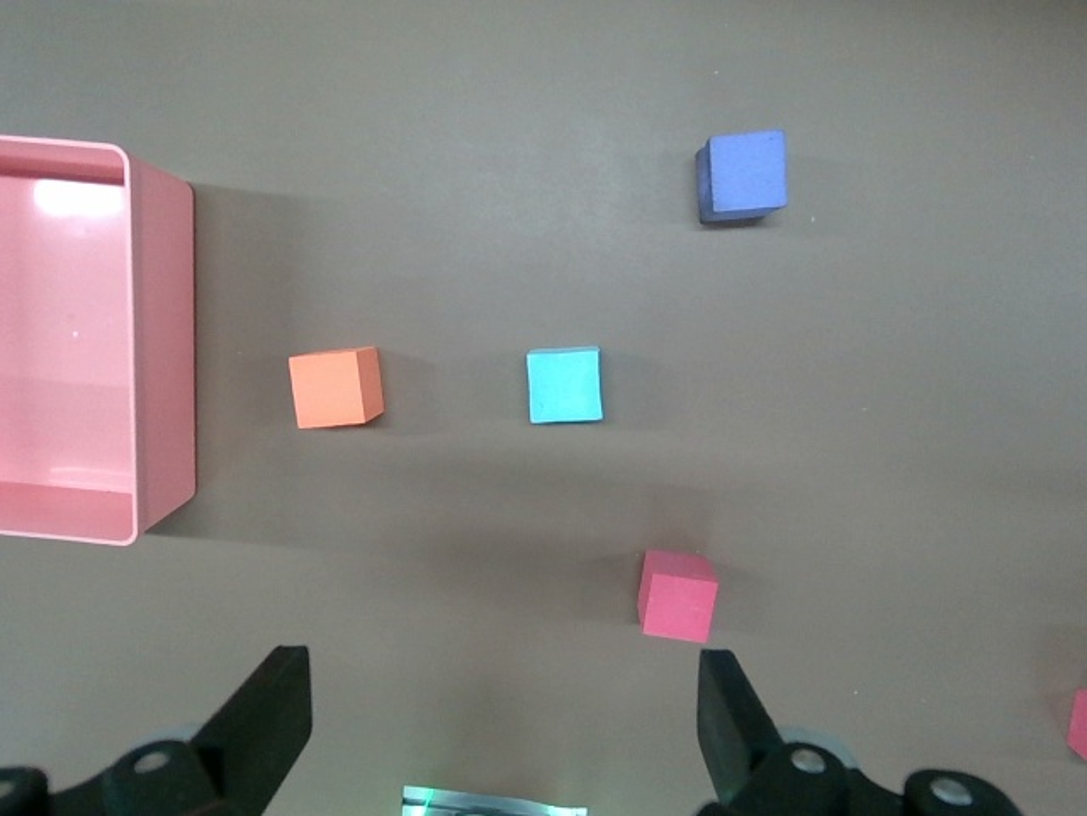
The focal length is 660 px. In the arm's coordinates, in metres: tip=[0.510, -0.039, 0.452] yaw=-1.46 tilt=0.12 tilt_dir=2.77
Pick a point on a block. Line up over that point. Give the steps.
Block: pixel (333, 383)
Spot straight below the gripper: (561, 398)
Error right in the picture ≈ -0.194 m
Error up in the picture ≈ 0.018 m
Picture right, in the arm's axes = (cos(yaw), sin(yaw)) = (cos(-1.46), sin(-1.46)) = (0.111, -0.994)
Picture up, in the arm's axes = (-sin(yaw), cos(yaw)) = (0.994, 0.111)
Move = error right × picture right + error up × picture up = -0.194 × (0.111, -0.994) + 0.018 × (0.994, 0.111) = (-0.004, 0.195) m
New position = tip + move = (0.510, -0.039) + (-0.004, 0.195) = (0.506, 0.156) m
Length of the move = √((-0.004)² + 0.195²) = 0.195 m
Lined up already (within 0.02 m)? 0.195 ≥ 0.02, so no
